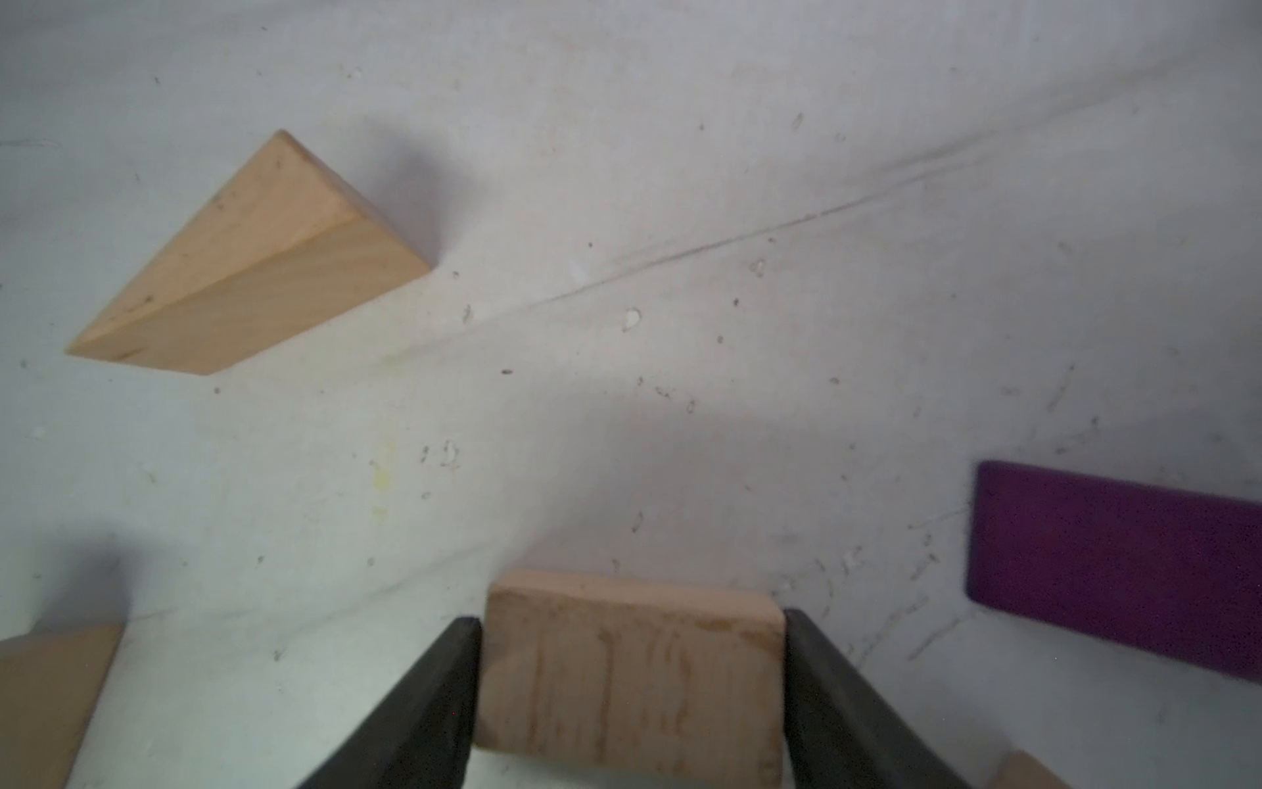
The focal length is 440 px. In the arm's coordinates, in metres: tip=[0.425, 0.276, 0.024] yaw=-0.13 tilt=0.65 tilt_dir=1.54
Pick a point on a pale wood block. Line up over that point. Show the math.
Pale wood block: at (629, 684)
Where the gripper would land: (626, 640)
Offset right in the image ≈ 0.001 m
Offset up in the image ≈ -0.003 m
Image right, in the arm's axes = (cos(yaw), sin(yaw)) = (cos(-0.13), sin(-0.13)) = (0.992, -0.130)
Image up, in the arm's axes = (-sin(yaw), cos(yaw)) = (0.130, 0.992)
Move = offset right · image right + offset up · image up = 0.001 · (0.992, -0.130) + (-0.003) · (0.130, 0.992) = (0.001, -0.003) m
Goal = tip + move = (0.425, 0.276) + (0.001, -0.003) = (0.426, 0.273) m
Distance to move = √(0.001² + (-0.003)²) = 0.003 m
Lined up already (within 0.02 m)? 0.003 < 0.02, so yes
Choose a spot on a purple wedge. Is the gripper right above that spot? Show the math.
Purple wedge: at (1120, 567)
Where the gripper would land: (626, 640)
Offset right in the image ≈ 0.096 m
Offset up in the image ≈ 0.018 m
Image right, in the arm's axes = (cos(yaw), sin(yaw)) = (cos(-0.13), sin(-0.13)) = (0.992, -0.130)
Image up, in the arm's axes = (-sin(yaw), cos(yaw)) = (0.130, 0.992)
Move = offset right · image right + offset up · image up = 0.096 · (0.992, -0.130) + 0.018 · (0.130, 0.992) = (0.098, 0.005) m
Goal = tip + move = (0.425, 0.276) + (0.098, 0.005) = (0.523, 0.281) m
Distance to move = √(0.098² + 0.005²) = 0.098 m
Lined up (within 0.02 m)? 0.098 ≥ 0.02, so no
